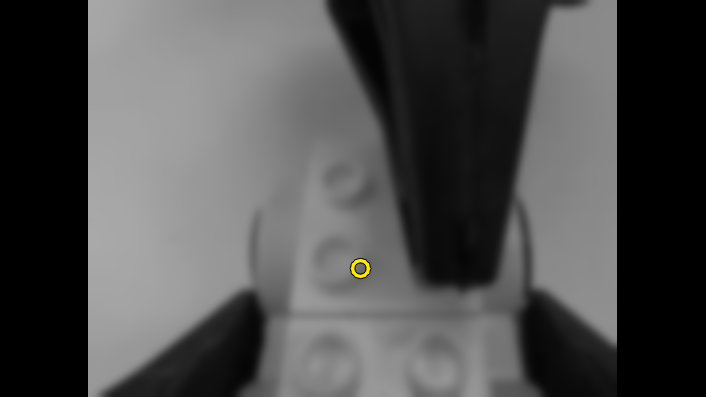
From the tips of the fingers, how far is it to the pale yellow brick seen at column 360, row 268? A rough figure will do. 1 in.
